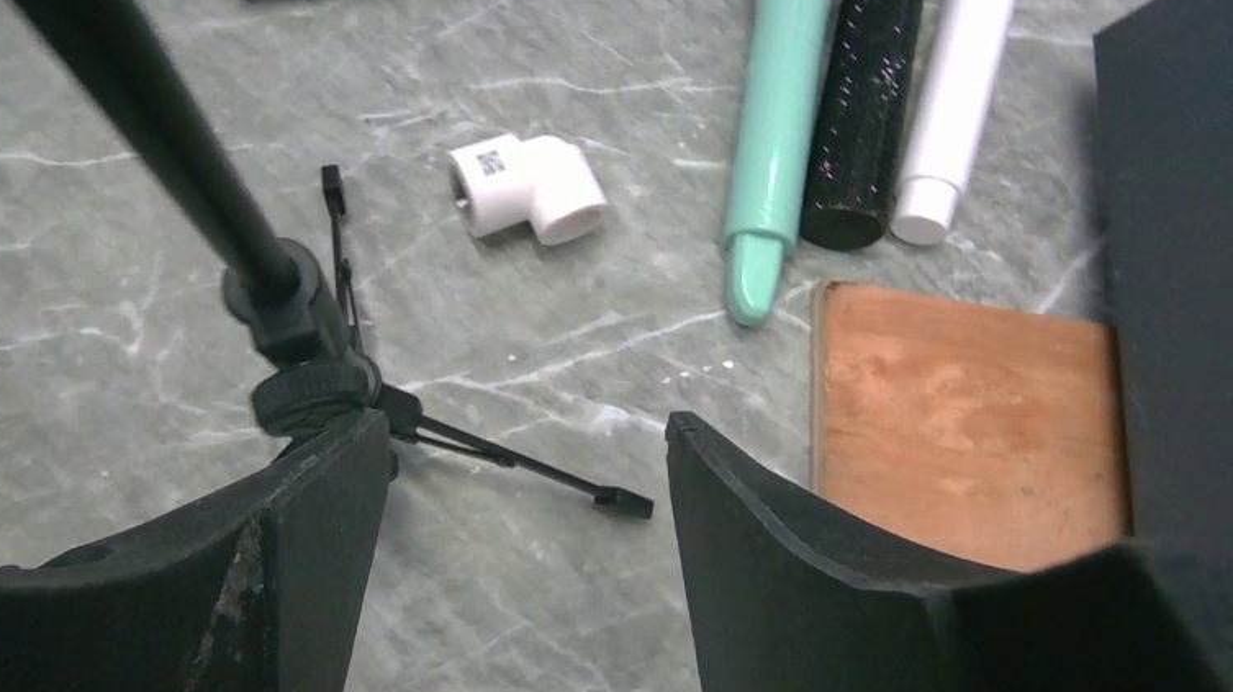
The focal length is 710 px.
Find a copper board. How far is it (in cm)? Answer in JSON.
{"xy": [966, 422], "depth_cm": 30.5}
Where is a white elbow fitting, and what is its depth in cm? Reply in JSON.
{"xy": [529, 187], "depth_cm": 29.1}
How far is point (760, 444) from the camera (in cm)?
30.3
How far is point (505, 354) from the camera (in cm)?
30.2
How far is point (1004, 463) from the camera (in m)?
0.30
